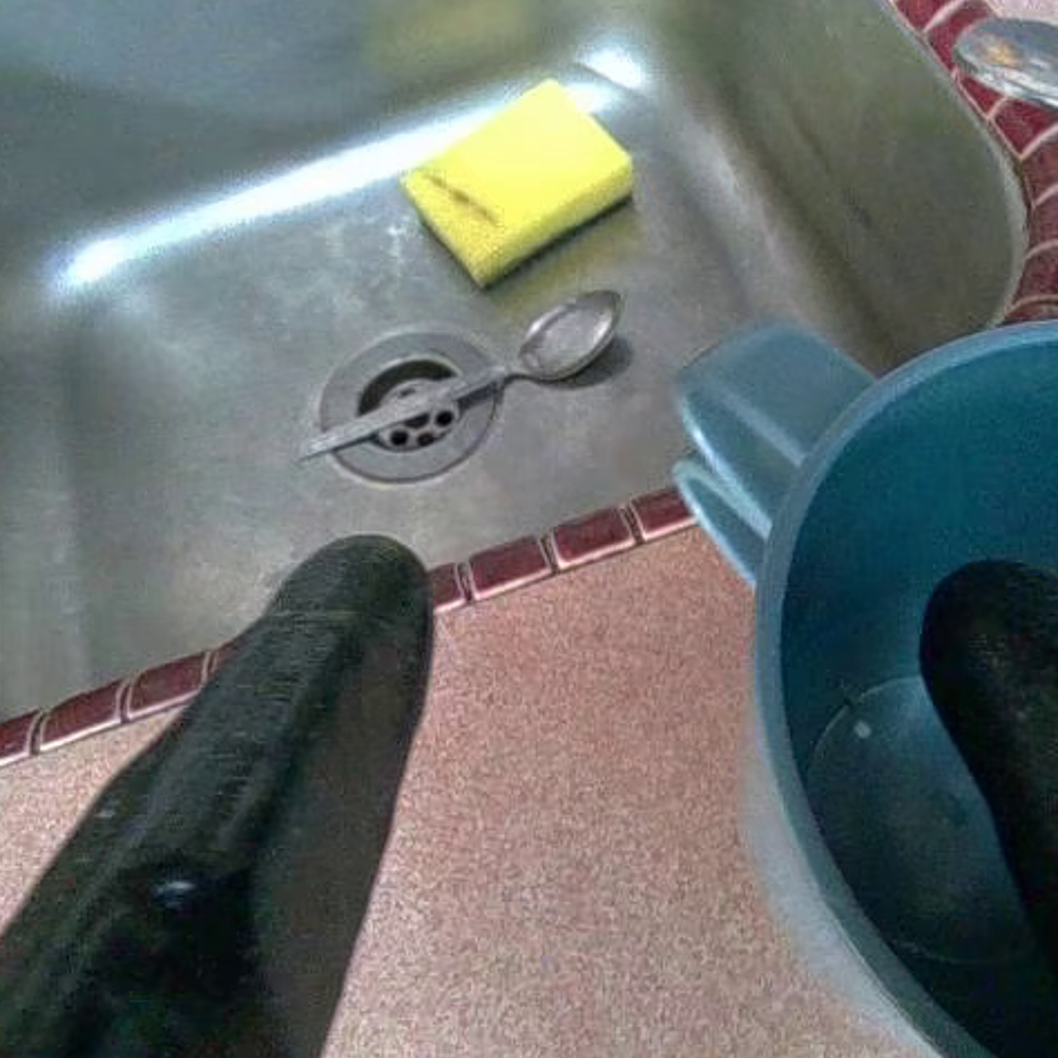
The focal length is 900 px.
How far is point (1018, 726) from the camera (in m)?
0.081
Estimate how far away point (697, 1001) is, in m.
0.164
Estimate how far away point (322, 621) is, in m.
0.079
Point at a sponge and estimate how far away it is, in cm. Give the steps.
Position in the image: (539, 168)
Opposite edges: (440, 238), (601, 127)
Size in pixels = √((601 - 440)² + (238 - 127)²) = 196 px
Physical size ≈ 9.8 cm
Depth = focal length × physical size / size in pixels = 900 × 9.8 / 196 = 45.0 cm
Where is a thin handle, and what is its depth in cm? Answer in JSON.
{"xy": [460, 387], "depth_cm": 42.6}
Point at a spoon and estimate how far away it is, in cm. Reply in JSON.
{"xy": [1054, 68], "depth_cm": 13.4}
